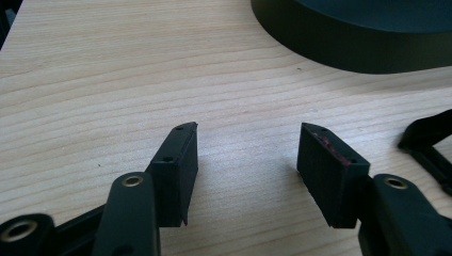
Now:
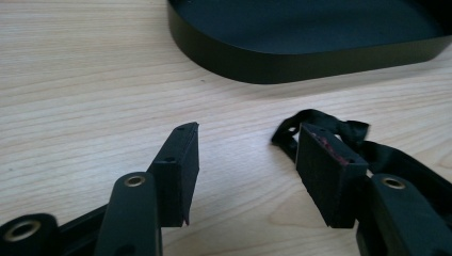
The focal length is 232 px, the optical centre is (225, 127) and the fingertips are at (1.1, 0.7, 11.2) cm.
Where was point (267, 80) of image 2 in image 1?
[379, 68]
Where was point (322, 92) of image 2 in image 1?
out of view
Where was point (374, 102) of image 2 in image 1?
out of view
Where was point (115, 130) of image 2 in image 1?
[204, 125]
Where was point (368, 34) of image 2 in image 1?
out of view
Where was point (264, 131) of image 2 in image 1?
[385, 134]
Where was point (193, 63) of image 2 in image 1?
[284, 48]
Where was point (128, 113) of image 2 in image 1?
[216, 106]
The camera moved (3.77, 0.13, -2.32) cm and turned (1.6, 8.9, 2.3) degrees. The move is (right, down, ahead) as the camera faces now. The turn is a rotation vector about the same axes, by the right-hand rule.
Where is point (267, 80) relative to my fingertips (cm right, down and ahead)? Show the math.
Match in image 1: (379, 68)
Lens distortion: small
Corrected for the turn = (379, 68) rotated by (-1.6, -8.9, -2.3) degrees = (329, 75)
Disparity in x = 329 - 267 = 62 px
Pixels from centre = 329 - 225 = 104 px
Depth = (focal length * move right - pixels from centre * move ahead) / disparity = (232 * 3.77 - 104 * (-2.32)) / 62 = (874.64 - (-241.28)) / 62 = 1115.92 / 62 = 18.0 cm
Right of the camera = (x - centre x) * depth / focal length = (267 - 225) * 18.0 / 232 = 3.3 cm
Down from the camera = (y - centre y) * depth / focal length = (80 - 127) * 18.0 / 232 = -3.6 cm
From the fingertips = (right, down, depth) - fingertips = (3.3, -3.6, 18.0) - (1.1, 0.7, 11.2) = (2.2, -4.3, 6.8) cm
Between the fingers? no
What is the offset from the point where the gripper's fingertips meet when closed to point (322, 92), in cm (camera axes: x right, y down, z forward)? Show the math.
Match in image 1: out of view, so can't triangulate
Estimated depth ~ 17.9 cm
Right of the camera ~ 7.6 cm
Down from the camera ~ -2.8 cm
From the fingertips = (right, down, depth) - fingertips = (7.6, -2.8, 17.9) - (1.1, 0.7, 11.2) = (6.5, -3.5, 6.7) cm
Between the fingers? no
